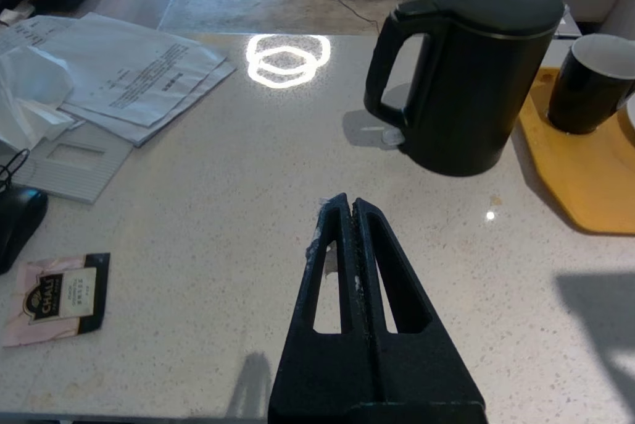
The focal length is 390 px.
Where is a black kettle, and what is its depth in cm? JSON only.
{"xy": [487, 36], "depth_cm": 34.8}
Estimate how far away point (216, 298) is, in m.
0.396
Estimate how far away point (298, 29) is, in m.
2.135
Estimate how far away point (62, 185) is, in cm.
48.0
